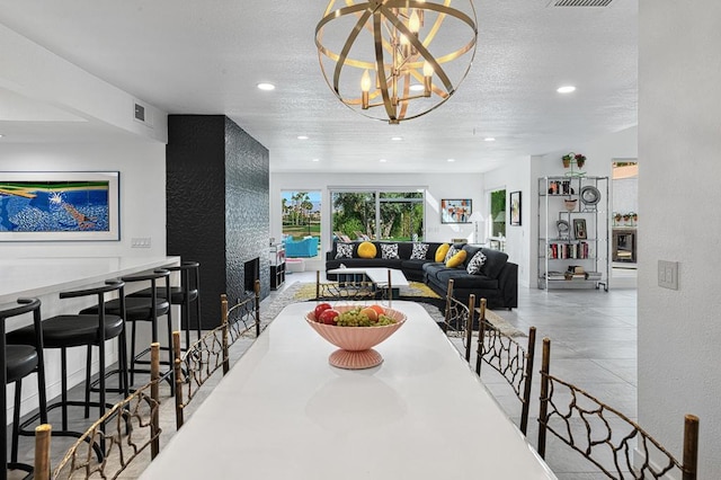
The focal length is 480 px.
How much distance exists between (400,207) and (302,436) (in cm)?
1075

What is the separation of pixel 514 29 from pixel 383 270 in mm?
4987

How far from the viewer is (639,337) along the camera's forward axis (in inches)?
90.7

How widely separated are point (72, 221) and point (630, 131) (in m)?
8.78

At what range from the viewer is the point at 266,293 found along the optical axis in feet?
24.5

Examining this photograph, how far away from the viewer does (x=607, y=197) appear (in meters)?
8.65

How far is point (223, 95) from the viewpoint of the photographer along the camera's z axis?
14.8 feet

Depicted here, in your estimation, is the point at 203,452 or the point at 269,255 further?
the point at 269,255

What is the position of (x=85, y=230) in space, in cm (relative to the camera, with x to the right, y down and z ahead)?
(-316, -11, 555)

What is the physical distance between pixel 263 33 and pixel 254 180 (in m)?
3.88

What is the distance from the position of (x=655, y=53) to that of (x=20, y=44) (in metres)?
3.62

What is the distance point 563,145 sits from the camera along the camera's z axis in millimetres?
7727

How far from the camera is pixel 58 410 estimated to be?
3211 millimetres

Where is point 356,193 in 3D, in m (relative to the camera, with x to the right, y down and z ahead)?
(-0.10, -1.13, 11.68)

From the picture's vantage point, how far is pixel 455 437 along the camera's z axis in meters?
1.15

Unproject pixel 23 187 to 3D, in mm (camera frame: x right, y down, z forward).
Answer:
(-3925, -609, 5637)

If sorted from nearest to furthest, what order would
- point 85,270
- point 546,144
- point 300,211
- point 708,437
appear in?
point 708,437
point 85,270
point 546,144
point 300,211

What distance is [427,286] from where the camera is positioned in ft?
28.0

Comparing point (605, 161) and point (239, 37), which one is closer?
point (239, 37)

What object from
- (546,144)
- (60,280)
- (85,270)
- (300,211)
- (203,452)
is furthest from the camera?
(300,211)

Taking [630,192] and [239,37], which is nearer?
[239,37]

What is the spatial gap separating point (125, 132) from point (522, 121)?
4356 millimetres

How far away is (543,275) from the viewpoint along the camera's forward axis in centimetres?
871
